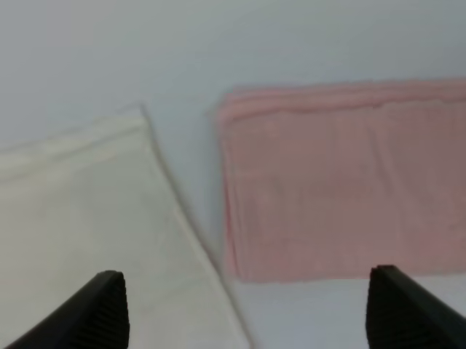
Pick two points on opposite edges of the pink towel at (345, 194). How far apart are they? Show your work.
Actual size ~ 12.4 cm
Opposite edges: (340, 84), (350, 277)
Size in pixels = sqrt((350 - 340)**2 + (277 - 84)**2) = 193 px
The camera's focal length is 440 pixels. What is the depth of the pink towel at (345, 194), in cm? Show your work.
Distance from the camera = focal length * actual size / size in pixels = 440 * 12.4 / 193 = 28.3 cm
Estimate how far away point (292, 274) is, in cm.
27.7
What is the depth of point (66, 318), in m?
0.09
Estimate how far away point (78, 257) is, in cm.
28.4
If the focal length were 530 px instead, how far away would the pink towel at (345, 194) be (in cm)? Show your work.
Distance from the camera = focal length * actual size / size in pixels = 530 * 12.4 / 193 = 34.1 cm
